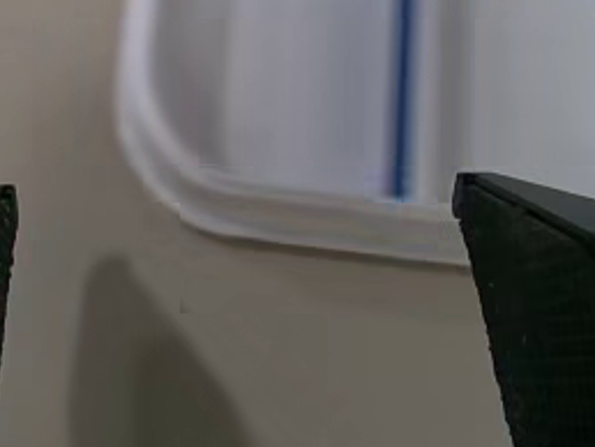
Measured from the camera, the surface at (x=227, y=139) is 12.5 cm away.
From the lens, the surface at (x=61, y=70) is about 12.1 cm away.
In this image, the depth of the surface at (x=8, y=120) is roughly 11.8 cm.
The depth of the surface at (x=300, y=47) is 13.0 cm.
